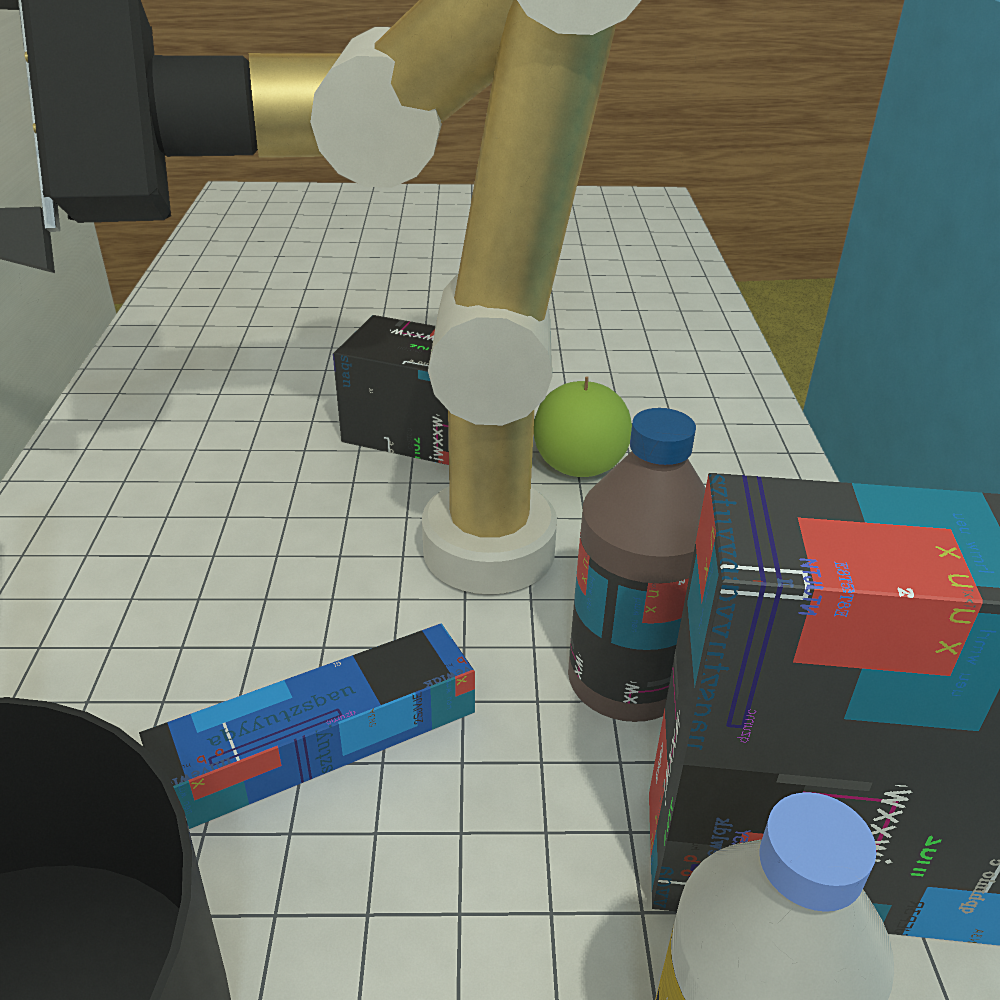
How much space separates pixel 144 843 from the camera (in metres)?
0.412

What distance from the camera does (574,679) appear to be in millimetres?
536

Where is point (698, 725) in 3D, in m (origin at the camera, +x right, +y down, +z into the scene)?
(0.075, 0.085, 0.357)

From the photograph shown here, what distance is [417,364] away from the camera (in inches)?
26.83

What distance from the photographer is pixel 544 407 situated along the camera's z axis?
68.4cm

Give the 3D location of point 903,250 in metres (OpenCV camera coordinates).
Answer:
(0.479, -0.296, 1.120)

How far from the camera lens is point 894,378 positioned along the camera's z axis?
1143 millimetres

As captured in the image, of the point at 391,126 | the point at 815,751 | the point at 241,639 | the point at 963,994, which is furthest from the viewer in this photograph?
the point at 241,639

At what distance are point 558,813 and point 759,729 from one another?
15.6 cm

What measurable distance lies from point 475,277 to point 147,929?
34.9cm

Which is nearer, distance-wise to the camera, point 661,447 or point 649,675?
point 661,447

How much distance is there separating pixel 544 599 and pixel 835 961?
344 millimetres

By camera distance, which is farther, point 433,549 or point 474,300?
point 433,549

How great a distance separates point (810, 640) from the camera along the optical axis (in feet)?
1.067

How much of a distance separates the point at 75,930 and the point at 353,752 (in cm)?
14.7

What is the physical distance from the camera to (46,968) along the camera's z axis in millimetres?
405

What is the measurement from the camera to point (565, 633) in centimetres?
57.8
